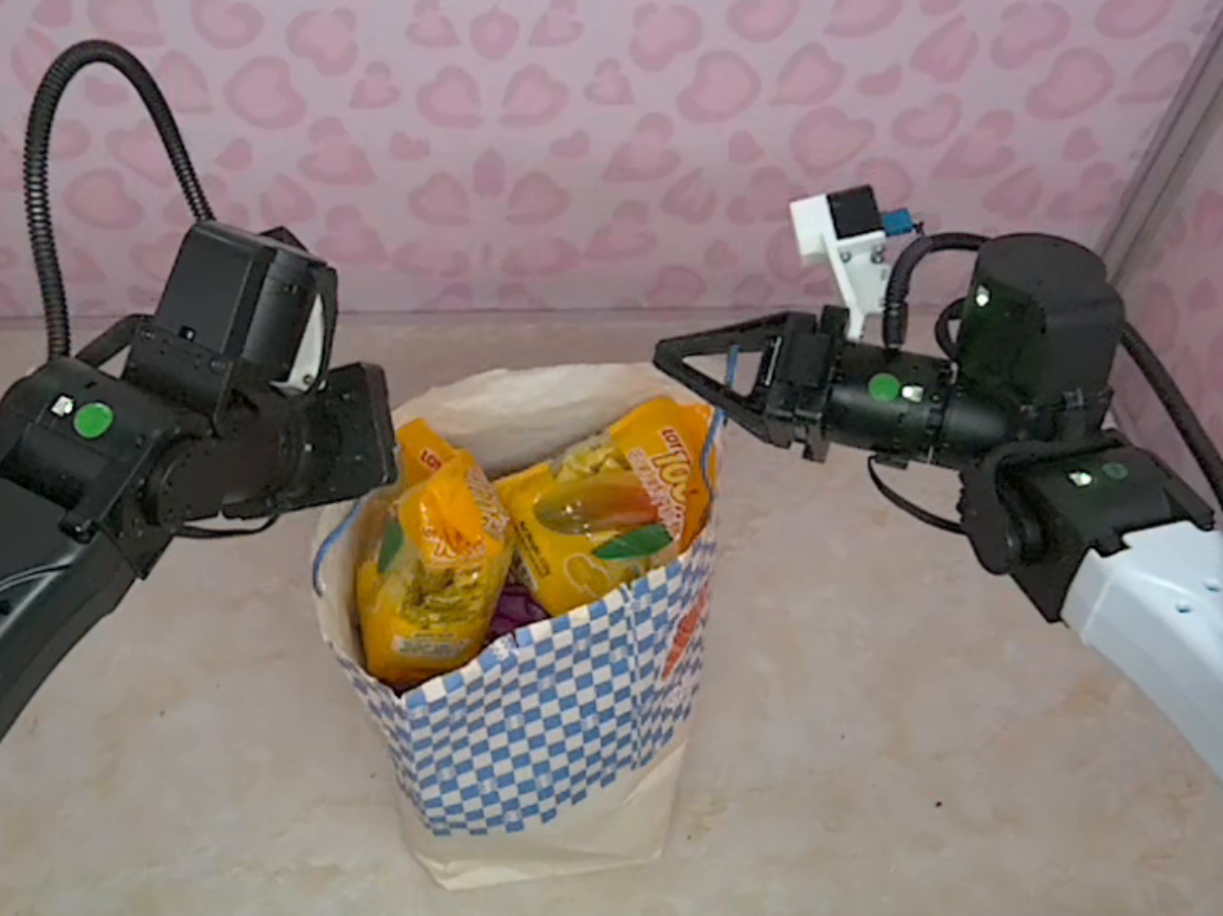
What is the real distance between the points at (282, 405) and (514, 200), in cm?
61.3
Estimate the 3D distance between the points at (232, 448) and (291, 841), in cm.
47.8
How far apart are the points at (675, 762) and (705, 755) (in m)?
0.088
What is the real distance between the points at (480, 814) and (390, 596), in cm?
14.6
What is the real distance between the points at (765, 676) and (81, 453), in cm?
67.1
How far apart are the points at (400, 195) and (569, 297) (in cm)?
21.3
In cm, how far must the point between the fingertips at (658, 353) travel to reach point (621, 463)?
15.6
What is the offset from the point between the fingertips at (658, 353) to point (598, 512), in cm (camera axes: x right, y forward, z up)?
-1.8, 12.2, -10.0
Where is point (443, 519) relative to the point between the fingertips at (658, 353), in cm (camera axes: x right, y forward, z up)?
-12.3, 3.2, -9.8
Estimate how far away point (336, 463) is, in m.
0.642
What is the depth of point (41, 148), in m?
0.527
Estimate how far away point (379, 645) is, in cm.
80.3
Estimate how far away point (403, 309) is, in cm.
126.6
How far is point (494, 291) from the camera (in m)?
1.245
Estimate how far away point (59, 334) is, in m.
0.547
